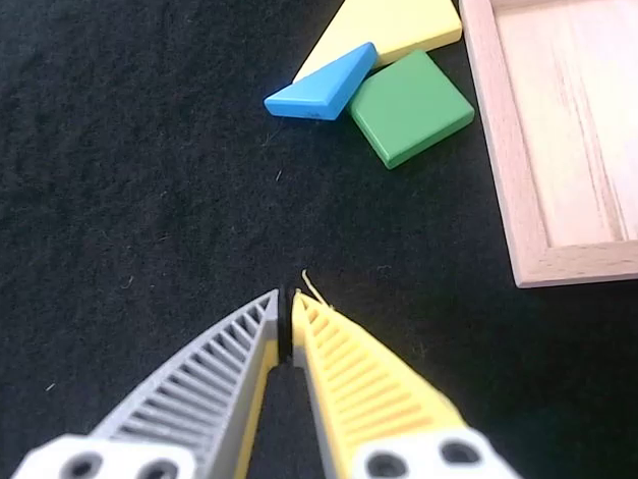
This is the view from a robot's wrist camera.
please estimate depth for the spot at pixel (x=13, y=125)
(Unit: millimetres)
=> 213
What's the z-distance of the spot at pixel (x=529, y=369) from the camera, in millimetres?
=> 146
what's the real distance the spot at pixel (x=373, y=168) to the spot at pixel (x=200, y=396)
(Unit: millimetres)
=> 109
